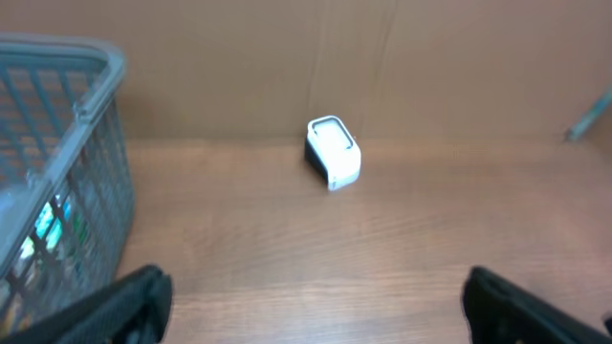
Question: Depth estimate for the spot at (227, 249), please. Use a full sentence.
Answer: Looking through the camera, the spot at (227, 249) is about 53.5 cm away.

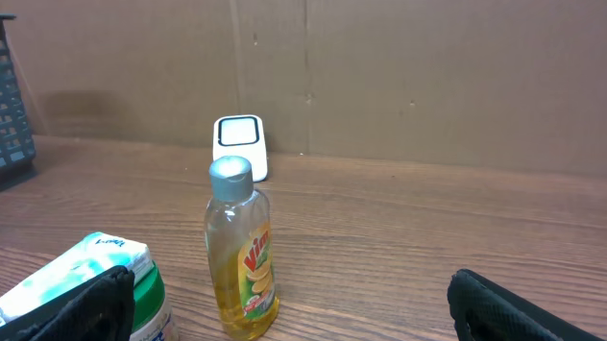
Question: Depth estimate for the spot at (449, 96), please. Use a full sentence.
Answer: Looking through the camera, the spot at (449, 96) is about 54.3 cm away.

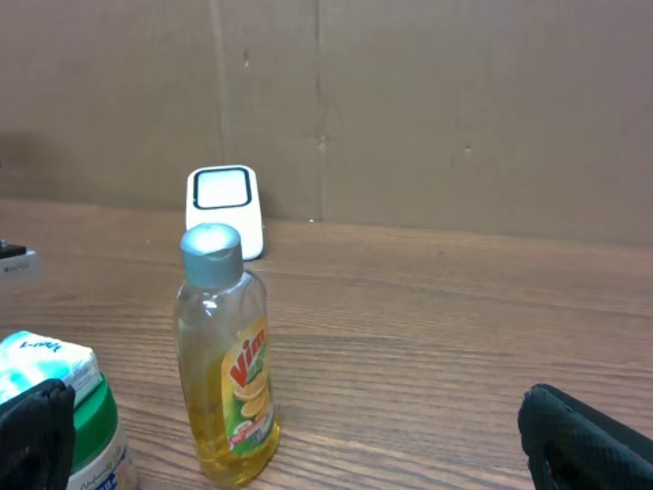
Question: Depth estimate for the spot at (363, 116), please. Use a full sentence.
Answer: Looking through the camera, the spot at (363, 116) is about 58.0 cm away.

